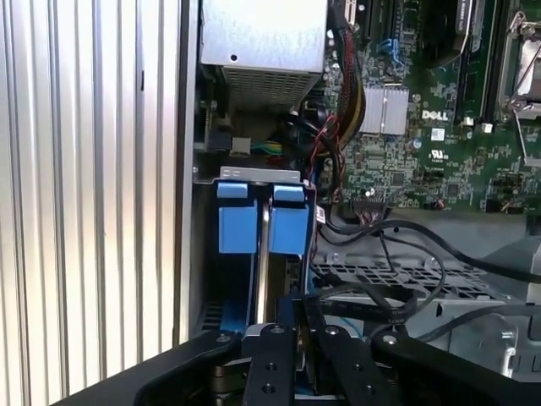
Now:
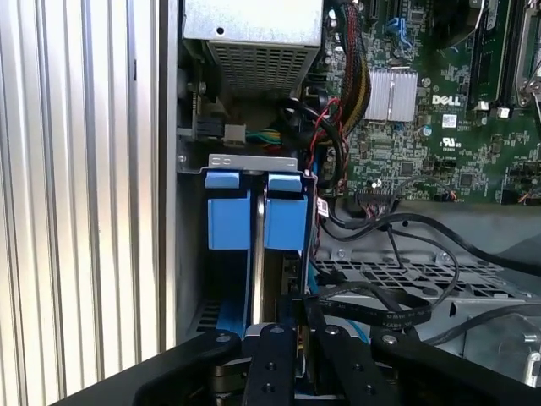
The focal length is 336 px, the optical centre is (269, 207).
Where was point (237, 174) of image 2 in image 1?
[245, 185]
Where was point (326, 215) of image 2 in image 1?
[323, 221]
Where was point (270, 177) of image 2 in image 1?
[276, 188]
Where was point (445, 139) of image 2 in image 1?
[433, 152]
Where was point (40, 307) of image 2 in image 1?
[46, 307]
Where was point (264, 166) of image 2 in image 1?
[269, 177]
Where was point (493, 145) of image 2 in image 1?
[477, 158]
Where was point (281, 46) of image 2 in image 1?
[288, 71]
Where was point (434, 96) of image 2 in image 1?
[424, 111]
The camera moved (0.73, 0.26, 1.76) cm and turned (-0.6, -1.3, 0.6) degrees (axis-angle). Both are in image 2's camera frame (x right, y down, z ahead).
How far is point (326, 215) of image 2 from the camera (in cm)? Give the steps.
Match in image 1: (323, 221)
Lens distortion: small
With the camera's turn undone = (323, 221) rotated by (0.6, 1.3, -0.6) degrees = (331, 217)
Disparity in x = 331 - 326 = 5 px, too small to triangulate
Estimated depth ≈ 26.4 cm
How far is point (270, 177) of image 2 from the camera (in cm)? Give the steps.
Match in image 1: (276, 188)
Lens distortion: small
With the camera's turn undone = (276, 188) rotated by (0.6, 1.3, -0.6) degrees = (283, 184)
Disparity in x = 283 - 270 = 13 px
Pixels from centre = 283 - 269 = 14 px
Depth = (focal length × move right - pixels from centre × move ahead) / disparity = (336 × 0.73 - 14 × 1.76) / 13 = (245.28 - 24.64) / 13 = 220.64 / 13 = 17.0 cm
